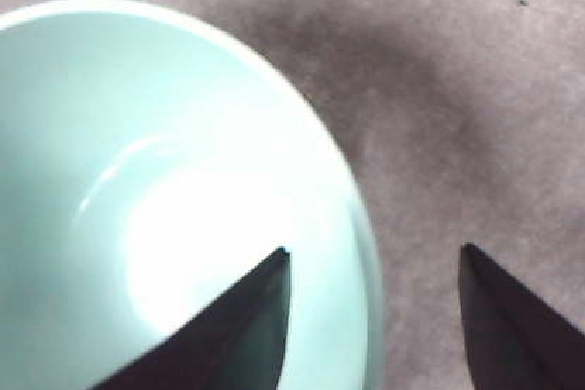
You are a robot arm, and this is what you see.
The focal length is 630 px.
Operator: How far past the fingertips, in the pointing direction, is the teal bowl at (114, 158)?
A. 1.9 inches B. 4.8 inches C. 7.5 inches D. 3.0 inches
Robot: A
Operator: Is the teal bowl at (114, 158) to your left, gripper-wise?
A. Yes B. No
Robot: A
